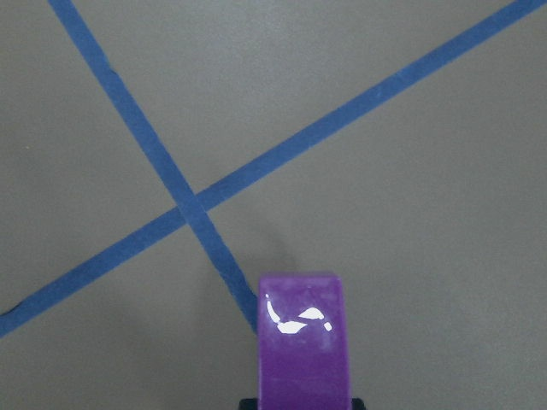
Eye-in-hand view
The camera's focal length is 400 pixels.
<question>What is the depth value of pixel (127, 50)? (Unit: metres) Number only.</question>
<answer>0.200</answer>
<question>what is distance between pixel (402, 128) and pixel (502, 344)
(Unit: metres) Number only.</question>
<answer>0.114</answer>
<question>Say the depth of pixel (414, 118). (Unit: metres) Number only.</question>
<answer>0.199</answer>
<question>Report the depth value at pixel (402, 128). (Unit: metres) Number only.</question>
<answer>0.198</answer>
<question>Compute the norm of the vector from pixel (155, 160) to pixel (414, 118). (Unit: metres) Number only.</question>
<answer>0.130</answer>
